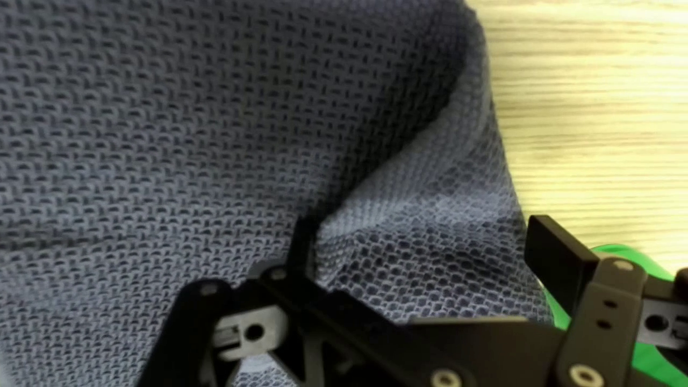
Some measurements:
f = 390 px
Q: Which object lies further away from the lens, point (316,92) or point (514,175)? Answer in a sentence.
A: Point (514,175) sits farther back.
Q: how far away is point (501,330) from the camera in this shot
Answer in a sentence.
A: The camera is 8.8 centimeters from point (501,330).
Q: From where this photo was taken, how far away is point (278,113)? Tell me briefly.
A: Close to 13.3 centimeters.
Q: Depth of point (237,91) from the viewer? Tell me briefly.
A: Maybe 12.7 centimeters.
Q: Tell me the distance between the camera and point (546,345). Tell me briefly.
A: 8.3 centimeters, roughly.
Q: How much is the distance from point (546,345) to point (316,92)? Tell me briefly.
A: Roughly 9.6 centimeters.
Q: What's the range from the camera to point (645,28)? Answer in a sentence.
A: I'd say 13.7 centimeters.
Q: What's the spatial distance between point (237,91) and point (514,175)? Tell me briefly.
A: roughly 11.5 centimeters
